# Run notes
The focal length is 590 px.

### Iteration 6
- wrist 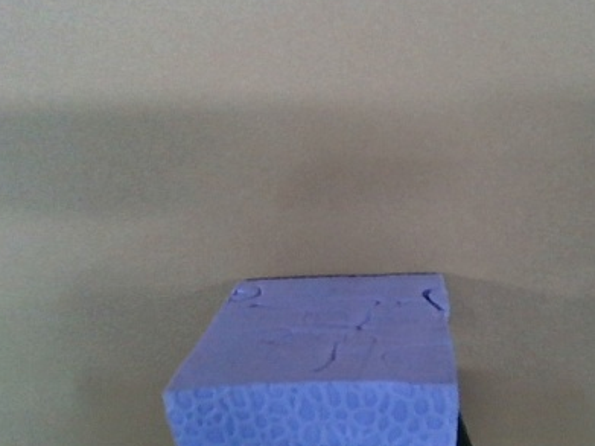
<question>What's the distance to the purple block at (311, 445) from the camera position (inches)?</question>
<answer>~4.7 inches.</answer>
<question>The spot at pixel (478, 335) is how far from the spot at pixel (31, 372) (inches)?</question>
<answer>~5.9 inches.</answer>
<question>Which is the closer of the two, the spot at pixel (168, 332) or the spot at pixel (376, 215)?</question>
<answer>The spot at pixel (376, 215).</answer>
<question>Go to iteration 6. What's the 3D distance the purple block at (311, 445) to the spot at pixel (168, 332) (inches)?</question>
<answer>~3.5 inches.</answer>
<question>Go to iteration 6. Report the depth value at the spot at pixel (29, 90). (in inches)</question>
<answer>~6.7 inches.</answer>

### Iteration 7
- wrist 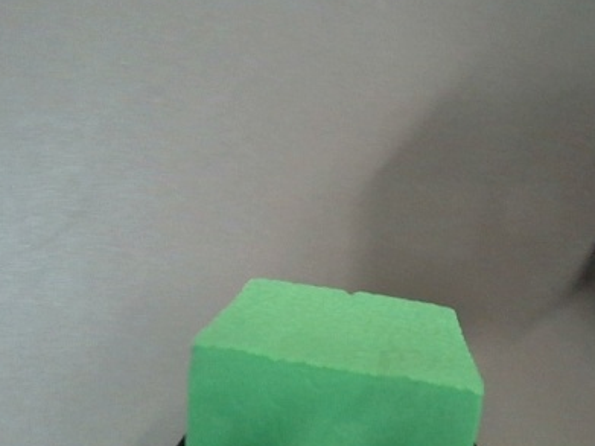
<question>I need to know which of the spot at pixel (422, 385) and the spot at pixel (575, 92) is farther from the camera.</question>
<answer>The spot at pixel (575, 92).</answer>
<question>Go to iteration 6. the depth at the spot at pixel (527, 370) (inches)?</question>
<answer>~6.9 inches.</answer>

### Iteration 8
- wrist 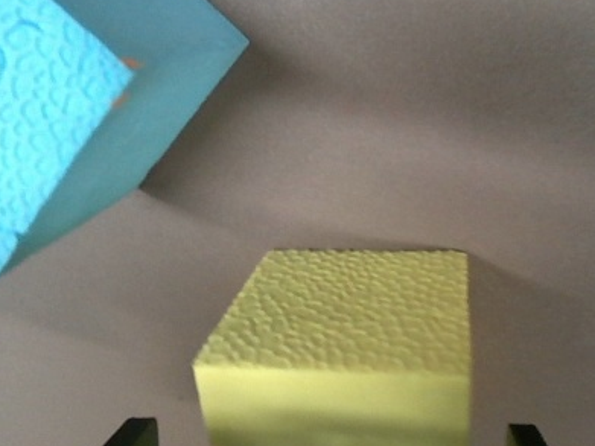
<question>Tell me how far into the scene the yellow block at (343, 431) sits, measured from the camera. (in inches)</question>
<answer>~5.0 inches.</answer>
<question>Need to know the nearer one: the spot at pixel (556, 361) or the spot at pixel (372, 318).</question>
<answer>The spot at pixel (372, 318).</answer>
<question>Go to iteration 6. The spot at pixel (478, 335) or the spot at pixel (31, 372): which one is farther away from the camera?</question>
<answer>The spot at pixel (31, 372).</answer>
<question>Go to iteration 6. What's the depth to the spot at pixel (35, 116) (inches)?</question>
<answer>~6.8 inches.</answer>
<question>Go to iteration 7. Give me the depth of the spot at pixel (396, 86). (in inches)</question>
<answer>~8.2 inches.</answer>
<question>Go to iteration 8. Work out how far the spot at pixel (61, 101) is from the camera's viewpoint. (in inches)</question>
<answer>~4.4 inches.</answer>
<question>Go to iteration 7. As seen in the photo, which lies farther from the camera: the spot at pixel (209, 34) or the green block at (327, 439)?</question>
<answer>The spot at pixel (209, 34).</answer>
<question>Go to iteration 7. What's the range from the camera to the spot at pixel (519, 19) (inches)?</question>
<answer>~7.9 inches.</answer>
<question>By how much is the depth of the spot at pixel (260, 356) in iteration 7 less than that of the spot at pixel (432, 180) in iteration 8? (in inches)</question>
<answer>1.7 inches.</answer>
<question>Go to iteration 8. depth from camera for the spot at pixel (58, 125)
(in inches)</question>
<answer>~4.5 inches.</answer>
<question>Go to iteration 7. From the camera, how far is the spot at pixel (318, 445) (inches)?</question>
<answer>~4.7 inches.</answer>
